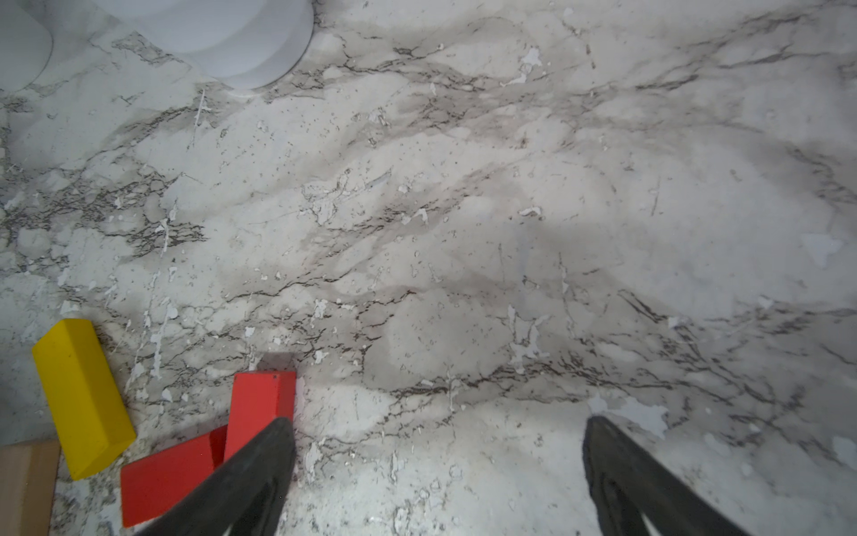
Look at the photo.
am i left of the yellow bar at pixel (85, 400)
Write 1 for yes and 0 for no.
0

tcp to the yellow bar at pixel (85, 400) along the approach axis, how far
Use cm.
6 centimeters

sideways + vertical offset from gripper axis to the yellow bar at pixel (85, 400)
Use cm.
21 centimeters left, 6 centimeters down

